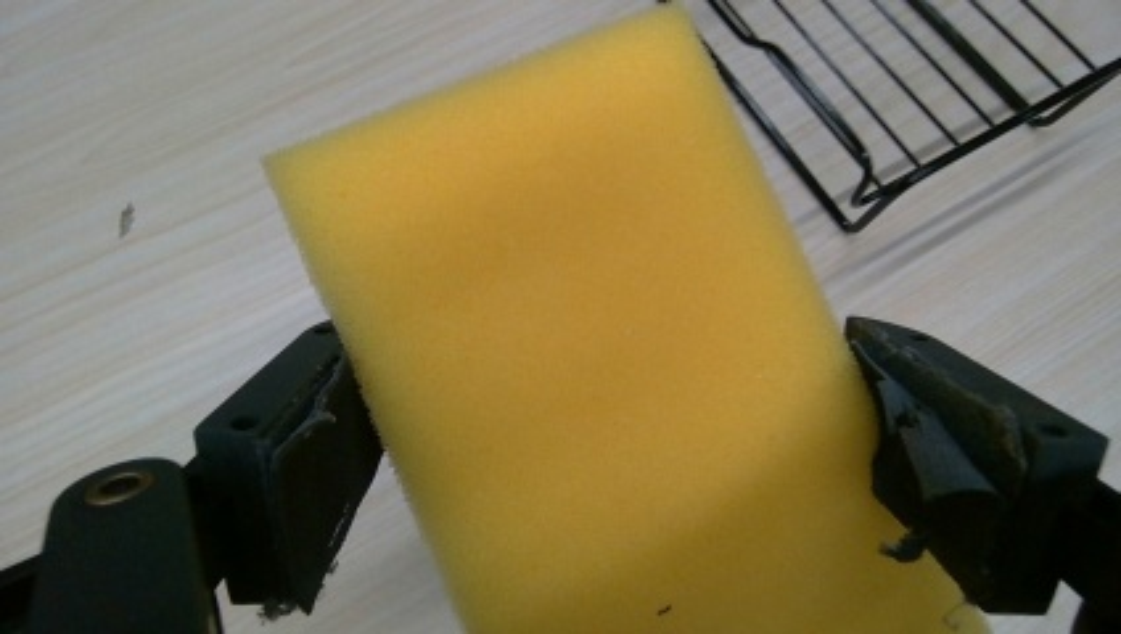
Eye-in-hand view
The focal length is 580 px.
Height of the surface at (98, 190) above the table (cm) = 0.0
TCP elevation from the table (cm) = 10.8
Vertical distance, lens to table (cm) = 21.8
